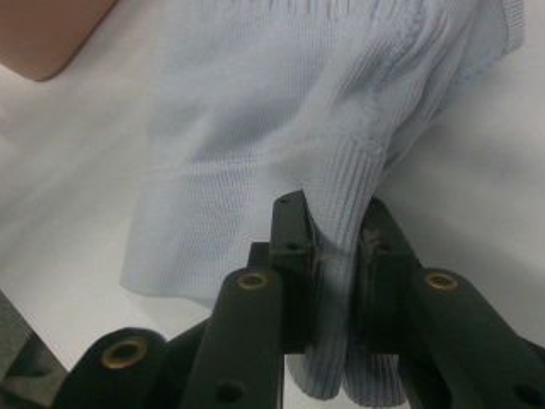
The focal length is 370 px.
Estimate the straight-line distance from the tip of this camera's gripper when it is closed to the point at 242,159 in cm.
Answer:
6.1

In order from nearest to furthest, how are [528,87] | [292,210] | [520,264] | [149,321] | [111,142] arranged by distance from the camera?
[292,210] < [520,264] < [528,87] < [149,321] < [111,142]

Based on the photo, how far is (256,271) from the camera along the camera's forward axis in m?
0.074

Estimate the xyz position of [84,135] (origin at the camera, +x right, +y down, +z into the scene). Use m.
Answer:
(-0.135, -0.049, 0.271)

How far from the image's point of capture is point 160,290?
0.577 ft

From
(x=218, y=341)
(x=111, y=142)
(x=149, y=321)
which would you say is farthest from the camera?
(x=111, y=142)

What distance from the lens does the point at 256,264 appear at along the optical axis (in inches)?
3.28

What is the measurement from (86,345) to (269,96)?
0.170m

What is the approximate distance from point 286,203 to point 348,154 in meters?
0.021

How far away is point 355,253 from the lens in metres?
0.086

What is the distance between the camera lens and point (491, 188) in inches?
6.12

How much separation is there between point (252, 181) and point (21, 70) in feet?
0.847

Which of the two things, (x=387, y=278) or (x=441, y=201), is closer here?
(x=387, y=278)

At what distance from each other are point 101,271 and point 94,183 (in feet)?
0.206

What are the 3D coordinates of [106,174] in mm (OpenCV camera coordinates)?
(-109, -20, 248)

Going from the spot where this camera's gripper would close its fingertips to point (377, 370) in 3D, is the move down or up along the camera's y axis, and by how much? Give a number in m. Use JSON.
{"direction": "down", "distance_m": 0.032}

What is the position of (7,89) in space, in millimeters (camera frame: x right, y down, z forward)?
(-230, -100, 331)

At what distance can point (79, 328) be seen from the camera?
215 mm

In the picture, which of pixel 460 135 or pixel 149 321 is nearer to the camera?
pixel 460 135

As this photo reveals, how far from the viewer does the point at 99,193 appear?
24.5cm

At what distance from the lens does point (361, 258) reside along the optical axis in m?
0.081

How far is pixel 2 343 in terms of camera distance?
1.125 metres

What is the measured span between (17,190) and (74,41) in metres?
0.124

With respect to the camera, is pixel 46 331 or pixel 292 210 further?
pixel 46 331

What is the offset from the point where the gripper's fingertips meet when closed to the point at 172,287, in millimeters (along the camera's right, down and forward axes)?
(-60, 32, 61)

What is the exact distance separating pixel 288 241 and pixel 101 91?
25.7 cm

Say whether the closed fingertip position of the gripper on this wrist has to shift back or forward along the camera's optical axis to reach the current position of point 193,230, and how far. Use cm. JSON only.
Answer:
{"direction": "forward", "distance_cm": 5.5}
